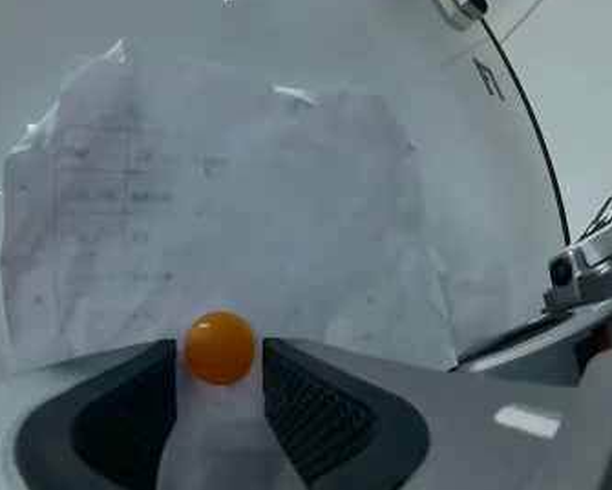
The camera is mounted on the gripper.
Tell me the distance from the viewpoint to the orange ball at column 221, row 348. I need it in cm. Answer in a sentence.
From the viewpoint of this photo, the orange ball at column 221, row 348 is 10.6 cm away.

Tell me the distance from the viewpoint to point column 55, row 249. I need it in cm. Answer in a sentence.
From the viewpoint of this photo, point column 55, row 249 is 7.4 cm away.

Tell me the distance from the viewpoint to point column 33, row 37. I need it in cm. Answer in a sentence.
From the viewpoint of this photo, point column 33, row 37 is 8.1 cm away.

Tell me the distance from the viewpoint to point column 402, row 92. I need it in cm. Answer in a sentence.
From the viewpoint of this photo, point column 402, row 92 is 21.7 cm away.

Tell me the distance from the viewpoint to point column 63, row 63. I need it in cm. Answer in a sentence.
From the viewpoint of this photo, point column 63, row 63 is 9.1 cm away.

Tell me the distance from the viewpoint to point column 302, row 452. I need it in cm. Answer in a sentence.
From the viewpoint of this photo, point column 302, row 452 is 7.5 cm away.

